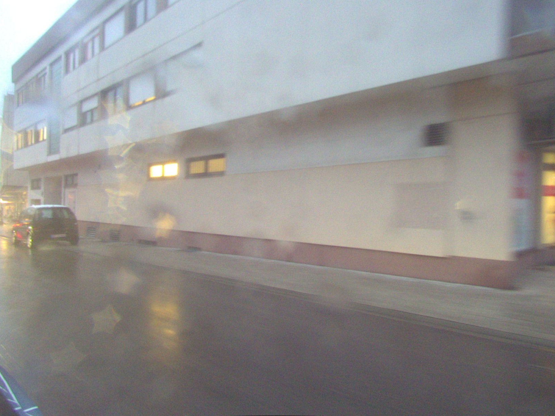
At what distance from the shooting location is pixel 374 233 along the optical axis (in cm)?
752

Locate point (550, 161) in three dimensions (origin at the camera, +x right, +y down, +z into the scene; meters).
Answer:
(6.31, -1.05, 8.01)

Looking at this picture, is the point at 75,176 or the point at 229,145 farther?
the point at 75,176

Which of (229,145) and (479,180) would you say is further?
(229,145)

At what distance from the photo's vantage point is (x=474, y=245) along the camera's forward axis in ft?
20.6

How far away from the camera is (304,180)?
8.76m

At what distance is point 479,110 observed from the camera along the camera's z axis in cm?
627

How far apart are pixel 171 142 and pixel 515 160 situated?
10699 mm

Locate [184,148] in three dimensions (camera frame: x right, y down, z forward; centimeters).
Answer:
(-333, -205, 1230)

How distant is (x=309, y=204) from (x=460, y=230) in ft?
11.4

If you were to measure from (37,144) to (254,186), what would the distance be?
730 inches

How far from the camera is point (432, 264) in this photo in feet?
22.2

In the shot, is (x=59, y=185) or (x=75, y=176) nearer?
(x=75, y=176)

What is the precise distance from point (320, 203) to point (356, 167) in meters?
1.23

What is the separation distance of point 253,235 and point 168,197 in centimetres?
466

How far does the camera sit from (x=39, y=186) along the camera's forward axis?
2349 cm

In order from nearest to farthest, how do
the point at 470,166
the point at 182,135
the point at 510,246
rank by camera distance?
the point at 510,246, the point at 470,166, the point at 182,135

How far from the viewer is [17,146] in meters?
24.5

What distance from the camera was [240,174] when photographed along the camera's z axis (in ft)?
34.0

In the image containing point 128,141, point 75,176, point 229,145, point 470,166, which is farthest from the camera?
point 75,176

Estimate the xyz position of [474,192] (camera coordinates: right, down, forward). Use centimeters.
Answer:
(357, -27, 629)

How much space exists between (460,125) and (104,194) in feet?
51.0

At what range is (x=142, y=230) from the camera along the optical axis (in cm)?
1415
